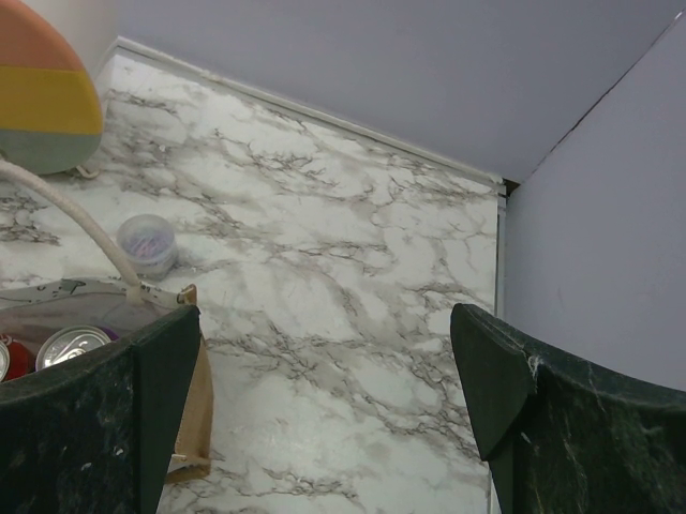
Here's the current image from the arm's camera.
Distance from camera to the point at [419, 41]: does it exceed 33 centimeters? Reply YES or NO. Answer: YES
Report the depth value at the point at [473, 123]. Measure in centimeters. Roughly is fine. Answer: Roughly 67 centimeters
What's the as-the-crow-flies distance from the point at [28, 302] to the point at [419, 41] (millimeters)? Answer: Roughly 545 millimeters
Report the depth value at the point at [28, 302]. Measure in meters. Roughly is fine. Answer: Roughly 0.33 meters
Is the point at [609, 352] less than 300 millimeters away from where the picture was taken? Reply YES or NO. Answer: NO
